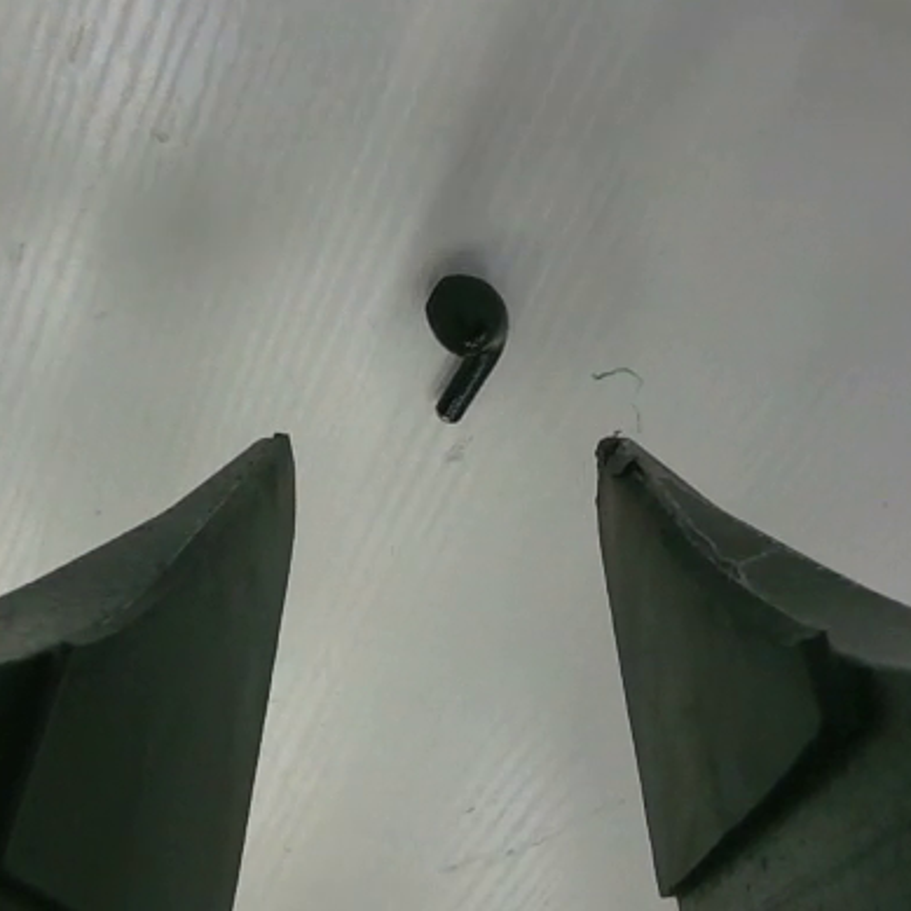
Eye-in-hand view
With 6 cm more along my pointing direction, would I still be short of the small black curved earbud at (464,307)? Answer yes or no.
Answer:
no
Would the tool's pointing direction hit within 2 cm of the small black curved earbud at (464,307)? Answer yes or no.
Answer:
yes
